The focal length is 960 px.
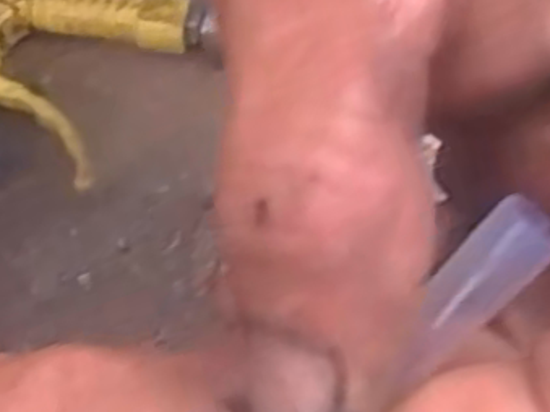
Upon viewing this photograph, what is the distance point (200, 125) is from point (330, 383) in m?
0.265

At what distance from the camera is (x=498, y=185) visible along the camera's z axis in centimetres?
11.8

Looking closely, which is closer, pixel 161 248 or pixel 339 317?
pixel 339 317

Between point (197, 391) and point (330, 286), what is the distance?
0.213 ft

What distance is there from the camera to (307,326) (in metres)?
0.113

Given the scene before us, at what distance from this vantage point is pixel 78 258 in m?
0.356

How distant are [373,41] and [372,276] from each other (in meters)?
0.027

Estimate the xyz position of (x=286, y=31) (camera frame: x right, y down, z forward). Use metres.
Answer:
(0.001, -0.020, 0.110)

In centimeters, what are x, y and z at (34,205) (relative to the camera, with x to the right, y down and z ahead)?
(-9.2, 0.0, 36.1)

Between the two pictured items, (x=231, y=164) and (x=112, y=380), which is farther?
(x=112, y=380)

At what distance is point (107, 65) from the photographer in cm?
38.3

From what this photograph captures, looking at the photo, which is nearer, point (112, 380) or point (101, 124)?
point (112, 380)

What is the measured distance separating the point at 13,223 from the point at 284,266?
0.878 feet

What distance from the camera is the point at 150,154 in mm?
368

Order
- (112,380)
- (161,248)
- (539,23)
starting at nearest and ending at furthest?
1. (539,23)
2. (112,380)
3. (161,248)

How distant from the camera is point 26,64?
1.257ft

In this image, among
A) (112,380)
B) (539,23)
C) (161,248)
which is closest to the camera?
(539,23)

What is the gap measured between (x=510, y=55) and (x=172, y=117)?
27.4cm

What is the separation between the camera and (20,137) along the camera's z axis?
36.6cm

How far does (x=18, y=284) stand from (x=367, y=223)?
0.877 feet

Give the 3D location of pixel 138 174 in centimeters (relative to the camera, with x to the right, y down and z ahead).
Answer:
(-5.2, -1.2, 36.6)

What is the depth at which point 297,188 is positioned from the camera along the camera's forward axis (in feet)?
0.354

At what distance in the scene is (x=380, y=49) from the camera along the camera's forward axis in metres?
0.108
